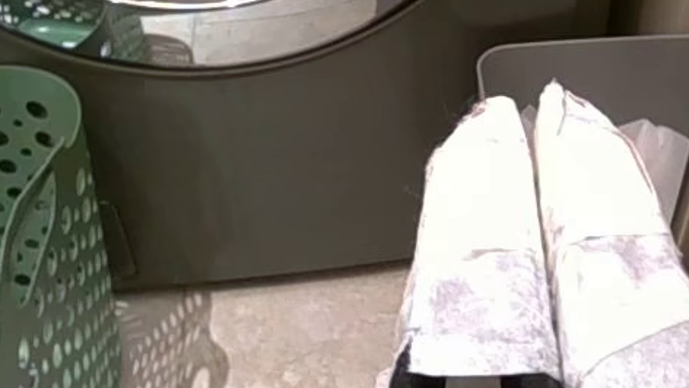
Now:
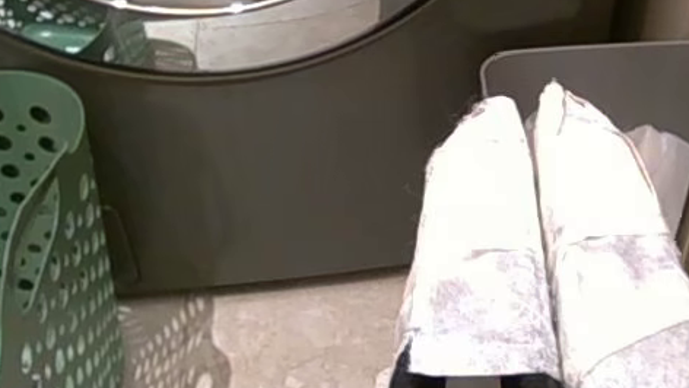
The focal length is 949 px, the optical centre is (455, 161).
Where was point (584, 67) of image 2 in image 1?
[580, 61]
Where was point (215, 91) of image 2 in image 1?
[211, 85]
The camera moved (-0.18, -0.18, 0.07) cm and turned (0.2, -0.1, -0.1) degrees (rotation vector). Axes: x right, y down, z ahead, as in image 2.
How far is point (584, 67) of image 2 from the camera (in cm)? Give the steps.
Match in image 1: (580, 61)
Lens distortion: small
Without the rotation = (580, 61) rotated by (-0.2, 0.1, 0.1) degrees = (582, 65)
Disparity in x = 582 - 584 = -2 px, too small to triangulate
Estimated depth ≈ 79.3 cm
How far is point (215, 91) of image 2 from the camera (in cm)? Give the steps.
Match in image 1: (211, 85)
Lens distortion: small
Without the rotation = (211, 85) rotated by (-0.2, 0.1, 0.1) degrees = (213, 88)
Disparity in y = 88 - 91 = -3 px, too small to triangulate
Estimated depth ≈ 78.9 cm
